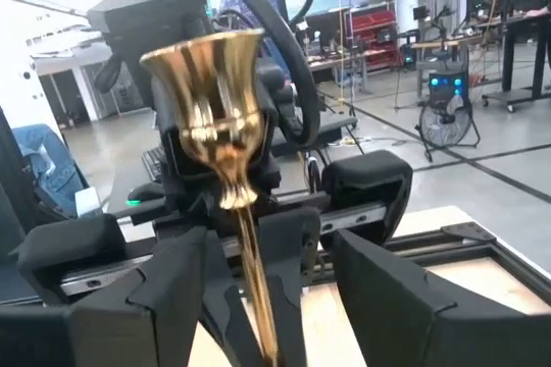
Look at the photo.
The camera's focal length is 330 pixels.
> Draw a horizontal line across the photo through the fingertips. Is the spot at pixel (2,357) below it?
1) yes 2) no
1
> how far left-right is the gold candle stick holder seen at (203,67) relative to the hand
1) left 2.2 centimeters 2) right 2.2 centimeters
1
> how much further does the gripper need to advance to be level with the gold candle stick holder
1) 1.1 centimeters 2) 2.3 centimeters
1
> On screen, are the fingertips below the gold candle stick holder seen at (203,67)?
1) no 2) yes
2
